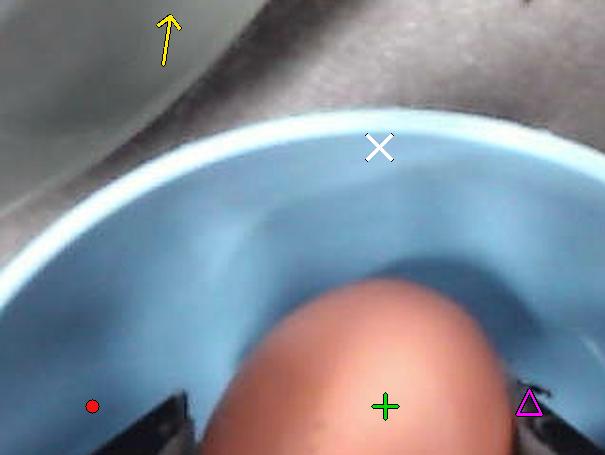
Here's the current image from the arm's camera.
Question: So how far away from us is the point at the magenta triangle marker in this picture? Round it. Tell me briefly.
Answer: Depth: 5 inches.

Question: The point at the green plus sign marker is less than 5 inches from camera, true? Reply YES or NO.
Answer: YES

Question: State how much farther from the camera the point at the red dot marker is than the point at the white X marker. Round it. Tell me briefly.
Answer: Around 1 inch deeper.

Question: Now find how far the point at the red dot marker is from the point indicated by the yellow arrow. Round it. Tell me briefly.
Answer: 2 inches

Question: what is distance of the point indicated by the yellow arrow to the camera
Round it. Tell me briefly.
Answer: About 4 inches.

